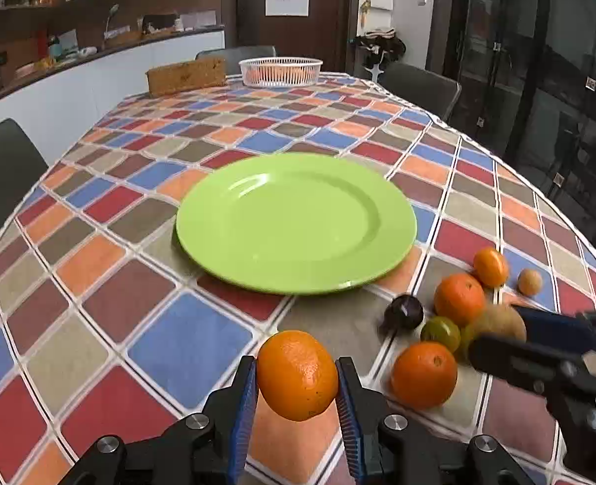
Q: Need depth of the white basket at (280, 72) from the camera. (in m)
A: Approx. 0.826 metres.
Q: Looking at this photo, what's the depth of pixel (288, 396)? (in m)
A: Approx. 0.096 metres.
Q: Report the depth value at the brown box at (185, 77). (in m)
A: Approx. 0.834 metres.
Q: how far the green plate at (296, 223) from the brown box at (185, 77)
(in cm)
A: Approx. 84.1 centimetres.
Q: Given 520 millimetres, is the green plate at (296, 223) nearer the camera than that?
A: Yep.
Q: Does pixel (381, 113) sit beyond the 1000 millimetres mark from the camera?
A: Nope.
